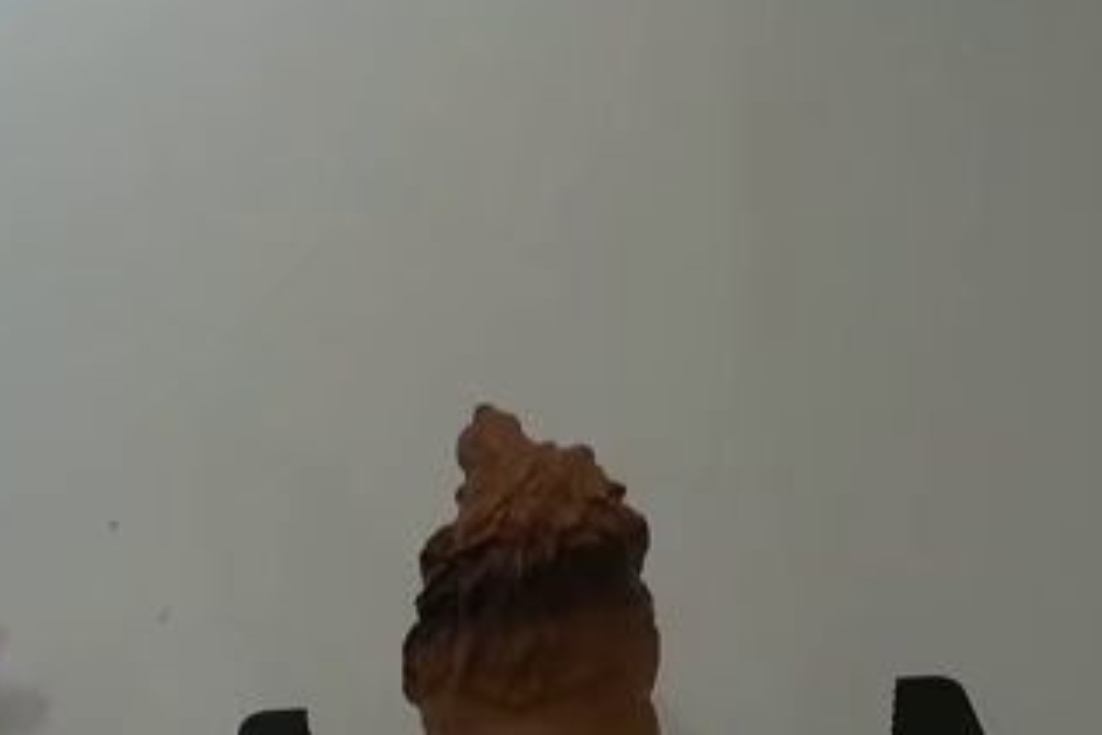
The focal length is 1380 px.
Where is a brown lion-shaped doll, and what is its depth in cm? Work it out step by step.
Pixel: (537, 698)
Edge pixels: (421, 724), (659, 724)
Size in pixels = 659 - 421 = 238 px
True size ~ 2.9 cm
Distance = focal length * true size / size in pixels = 1380 * 2.9 / 238 = 16.8 cm
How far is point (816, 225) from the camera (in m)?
0.320
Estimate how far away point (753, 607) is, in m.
0.242
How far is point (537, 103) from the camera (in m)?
0.355
